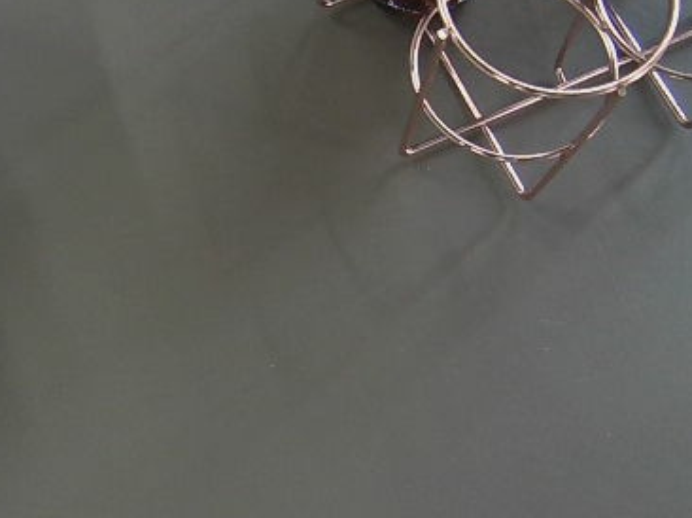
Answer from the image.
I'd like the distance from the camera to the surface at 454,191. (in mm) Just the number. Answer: 424
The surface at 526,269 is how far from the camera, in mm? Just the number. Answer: 416
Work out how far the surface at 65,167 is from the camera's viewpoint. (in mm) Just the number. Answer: 410
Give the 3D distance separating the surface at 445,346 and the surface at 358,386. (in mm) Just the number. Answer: 43
